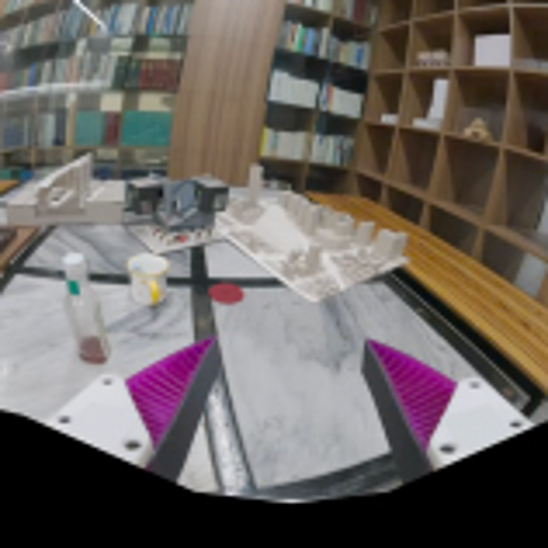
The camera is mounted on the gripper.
### Which has the lower depth value, the wooden bench @ (476,300) or the pale marbled table @ (286,362)?
The pale marbled table

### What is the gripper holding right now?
The gripper is not holding anything; its jaws are open and empty.

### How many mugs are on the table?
One mug.

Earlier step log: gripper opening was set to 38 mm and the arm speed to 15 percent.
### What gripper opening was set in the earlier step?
The gripper opening was set to 38 mm.

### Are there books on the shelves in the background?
Yes, there are.

